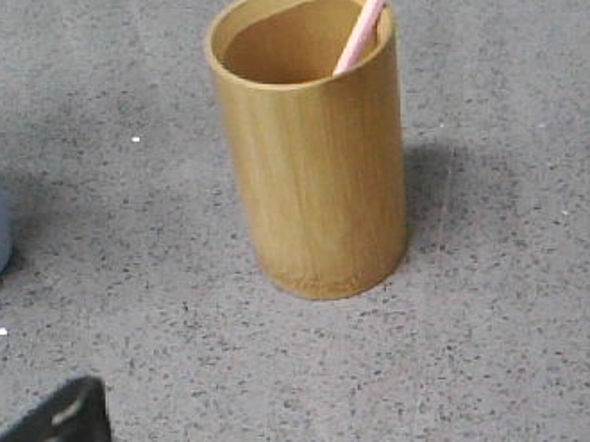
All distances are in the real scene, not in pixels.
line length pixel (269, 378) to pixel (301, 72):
0.142 metres
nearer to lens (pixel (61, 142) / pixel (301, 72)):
Pixel (301, 72)
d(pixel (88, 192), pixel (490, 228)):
0.225 metres
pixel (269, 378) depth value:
0.400 metres
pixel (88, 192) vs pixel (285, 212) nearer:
Pixel (285, 212)
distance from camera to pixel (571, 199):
0.456 metres
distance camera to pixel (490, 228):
0.448 metres
